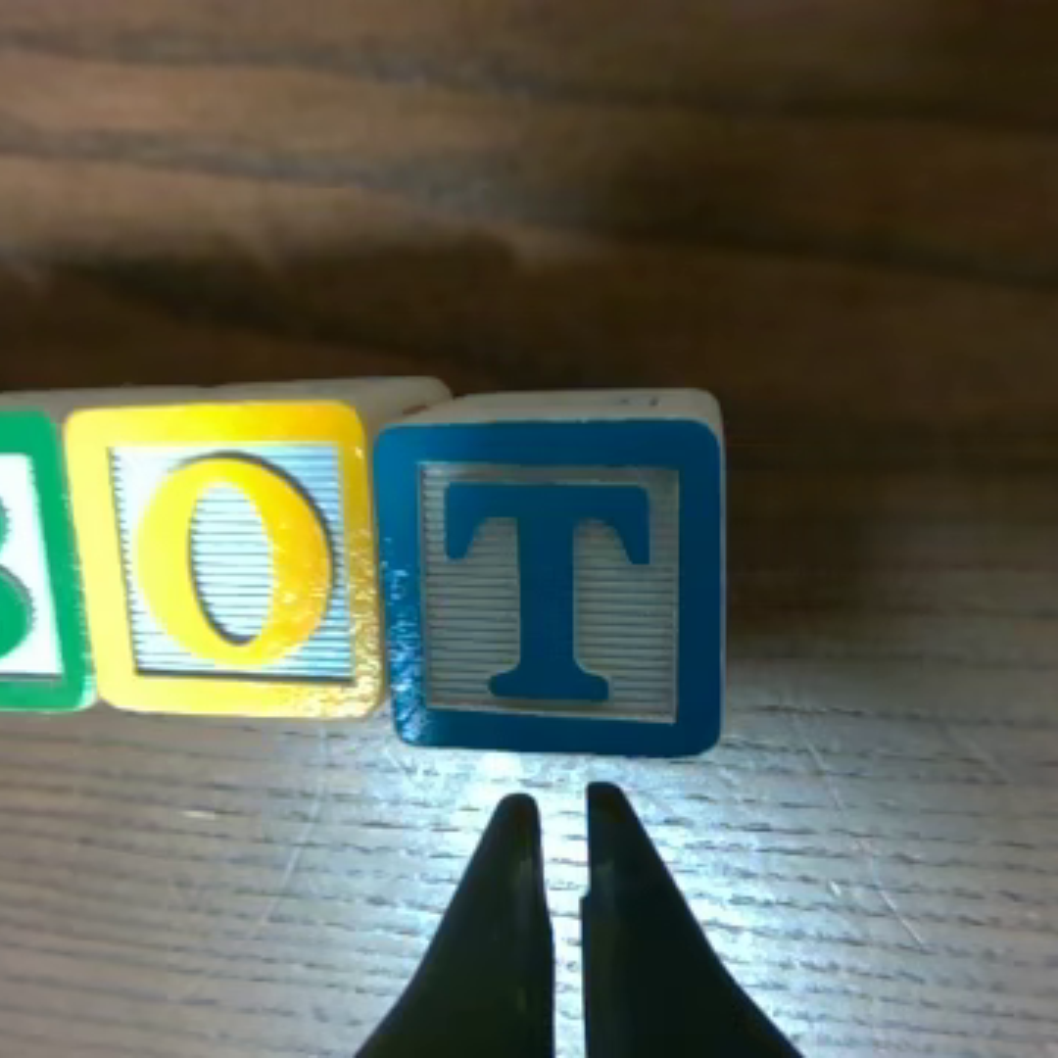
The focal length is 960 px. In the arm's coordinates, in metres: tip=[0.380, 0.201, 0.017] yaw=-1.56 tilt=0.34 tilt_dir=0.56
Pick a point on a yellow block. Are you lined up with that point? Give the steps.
Yellow block: at (221, 489)
Where the gripper would land: (569, 776)
Error right in the picture ≈ -0.027 m
Error up in the picture ≈ 0.039 m
Picture right, in the arm's axes = (cos(yaw), sin(yaw)) = (cos(-1.56), sin(-1.56)) = (0.011, -1.000)
Picture up, in the arm's axes = (-sin(yaw), cos(yaw)) = (1.000, 0.011)
Move = error right × picture right + error up × picture up = -0.027 × (0.011, -1.000) + 0.039 × (1.000, 0.011) = (0.039, 0.027) m
Goal = tip + move = (0.380, 0.201) + (0.039, 0.027) = (0.419, 0.228) m
Distance to move = √(0.039² + 0.027²) = 0.047 m
Lined up (within 0.02 m)? 0.047 ≥ 0.02, so no
